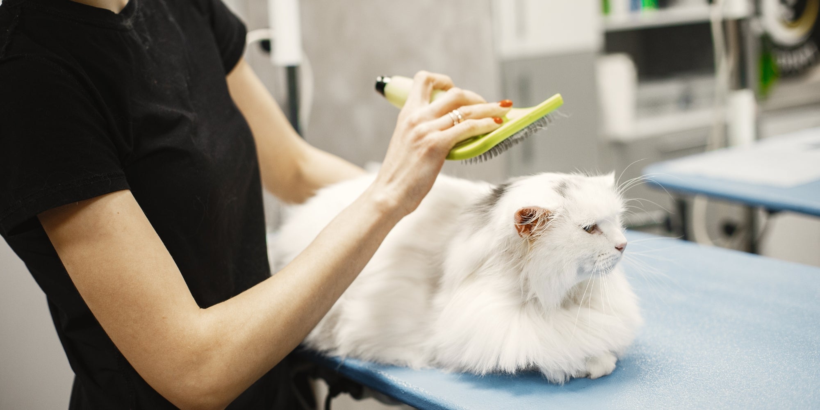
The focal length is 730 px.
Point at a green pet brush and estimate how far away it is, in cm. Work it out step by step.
Location: (485, 141)
Edge pixels: (375, 88), (544, 126)
Span in the image = √((544 - 375)² + (126 - 88)²) = 173 px
Real span ≈ 17.8 cm
Distance from the camera = focal length × real span / span in the image = 730 × 17.8 / 173 = 75.1 cm
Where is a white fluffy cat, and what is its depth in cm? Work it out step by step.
Location: (484, 278)
Edge pixels: (278, 265), (622, 278)
Span in the image = √((622 - 278)² + (278 - 265)²) = 344 px
Real span ≈ 34.4 cm
Distance from the camera = focal length × real span / span in the image = 730 × 34.4 / 344 = 73.0 cm
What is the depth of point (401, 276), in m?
0.794
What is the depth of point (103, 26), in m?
0.718
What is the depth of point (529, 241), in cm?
70.7
